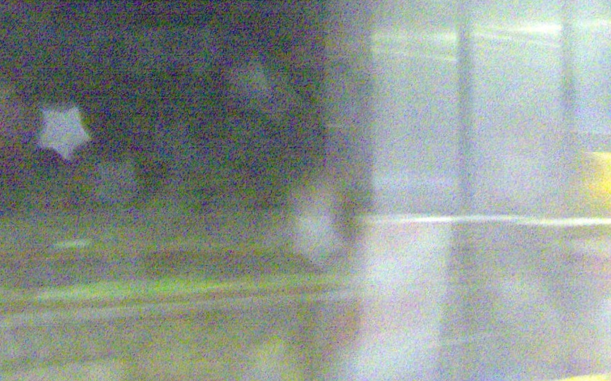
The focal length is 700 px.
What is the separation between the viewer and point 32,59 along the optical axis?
13.0 metres

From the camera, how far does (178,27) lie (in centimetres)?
1420

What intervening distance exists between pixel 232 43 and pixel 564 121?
12.7 meters

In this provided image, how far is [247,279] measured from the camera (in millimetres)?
8528

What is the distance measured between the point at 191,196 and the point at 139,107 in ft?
7.07

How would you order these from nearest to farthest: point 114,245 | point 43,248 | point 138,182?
point 43,248
point 114,245
point 138,182

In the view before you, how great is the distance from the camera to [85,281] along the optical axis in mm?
7966

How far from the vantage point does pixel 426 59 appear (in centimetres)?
341

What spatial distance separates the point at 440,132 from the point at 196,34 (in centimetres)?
1134

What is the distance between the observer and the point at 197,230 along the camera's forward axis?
471 inches

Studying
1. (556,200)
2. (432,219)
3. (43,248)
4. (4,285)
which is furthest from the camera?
(43,248)

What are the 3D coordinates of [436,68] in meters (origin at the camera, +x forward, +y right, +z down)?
(3.35, 0.59, -0.54)

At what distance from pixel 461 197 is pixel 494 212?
0.64 ft

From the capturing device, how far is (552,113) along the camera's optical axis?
289cm

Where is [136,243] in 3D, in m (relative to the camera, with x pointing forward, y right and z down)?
(10.97, -2.72, 0.83)

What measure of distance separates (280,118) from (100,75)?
3675 millimetres

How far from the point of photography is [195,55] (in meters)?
14.3

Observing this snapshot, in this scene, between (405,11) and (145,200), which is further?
(145,200)

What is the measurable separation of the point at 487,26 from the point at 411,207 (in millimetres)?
853

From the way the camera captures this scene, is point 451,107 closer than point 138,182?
Yes

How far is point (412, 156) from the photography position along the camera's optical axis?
3.41 metres

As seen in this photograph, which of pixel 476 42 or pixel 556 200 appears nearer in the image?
pixel 556 200

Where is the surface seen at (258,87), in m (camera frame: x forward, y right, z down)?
(15.20, -1.06, -2.18)
